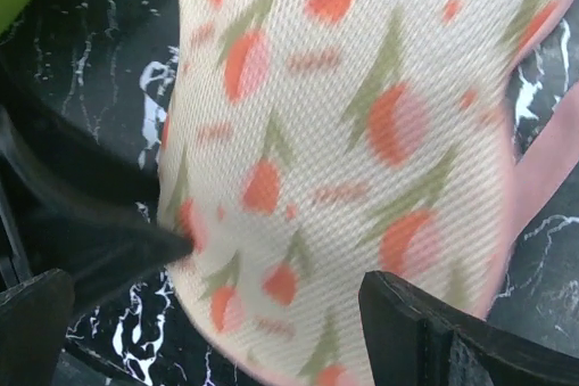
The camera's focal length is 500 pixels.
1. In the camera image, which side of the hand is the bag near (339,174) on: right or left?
Right.
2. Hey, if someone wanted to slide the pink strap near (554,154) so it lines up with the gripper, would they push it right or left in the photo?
Left.
